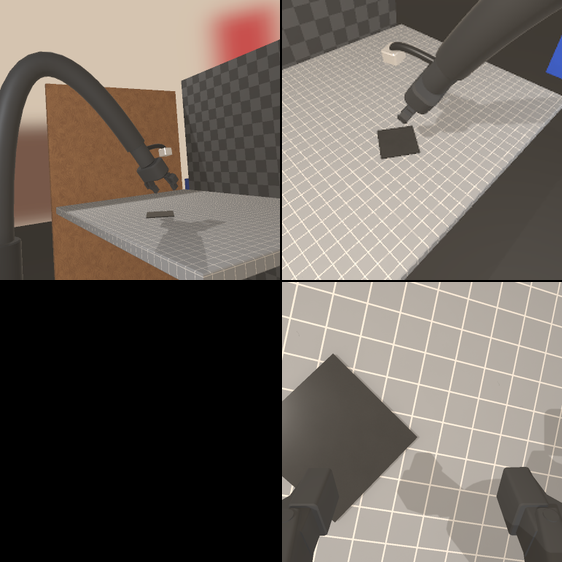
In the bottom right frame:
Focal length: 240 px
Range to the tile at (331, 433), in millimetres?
170 mm
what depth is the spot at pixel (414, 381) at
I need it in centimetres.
18.3 cm
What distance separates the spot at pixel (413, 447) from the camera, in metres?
0.184 m
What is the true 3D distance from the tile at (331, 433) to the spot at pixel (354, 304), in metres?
0.094 m
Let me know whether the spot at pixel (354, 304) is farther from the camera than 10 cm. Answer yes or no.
yes
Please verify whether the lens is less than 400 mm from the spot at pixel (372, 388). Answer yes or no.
yes
